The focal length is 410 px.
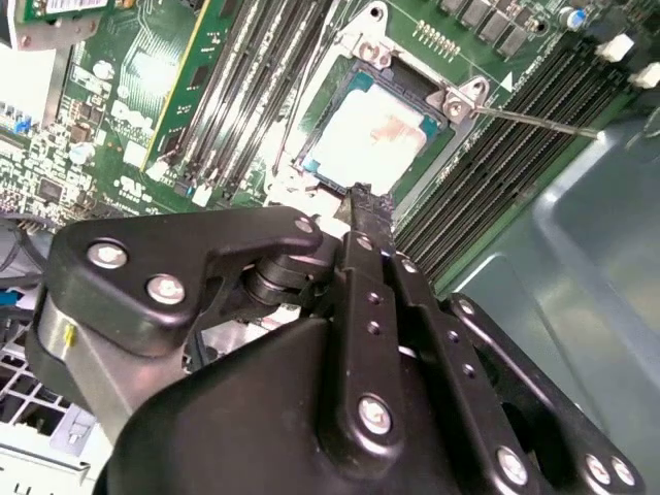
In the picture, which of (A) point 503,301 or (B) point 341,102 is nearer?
(B) point 341,102

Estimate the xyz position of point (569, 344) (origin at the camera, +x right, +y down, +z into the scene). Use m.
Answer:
(0.095, 0.039, 0.159)

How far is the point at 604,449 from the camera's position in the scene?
8.6 cm

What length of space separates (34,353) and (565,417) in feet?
0.364

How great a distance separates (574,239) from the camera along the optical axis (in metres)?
0.182

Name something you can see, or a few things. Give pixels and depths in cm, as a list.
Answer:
- thin metal rod (537,121): 14.3 cm

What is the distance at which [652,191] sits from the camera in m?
0.160

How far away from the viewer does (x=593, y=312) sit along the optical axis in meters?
0.157

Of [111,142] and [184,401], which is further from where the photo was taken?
[111,142]

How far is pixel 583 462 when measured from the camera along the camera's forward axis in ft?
0.257

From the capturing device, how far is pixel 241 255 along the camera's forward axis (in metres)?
0.095

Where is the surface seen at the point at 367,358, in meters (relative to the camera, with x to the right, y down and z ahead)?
(0.007, 0.020, 0.073)

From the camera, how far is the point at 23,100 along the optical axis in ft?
0.608

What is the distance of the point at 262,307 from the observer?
110 mm

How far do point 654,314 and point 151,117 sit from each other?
0.222m

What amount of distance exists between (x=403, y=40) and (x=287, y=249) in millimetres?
119

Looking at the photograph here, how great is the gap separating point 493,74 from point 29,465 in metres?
0.310

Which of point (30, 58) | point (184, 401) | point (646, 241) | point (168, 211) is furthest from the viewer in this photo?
point (168, 211)
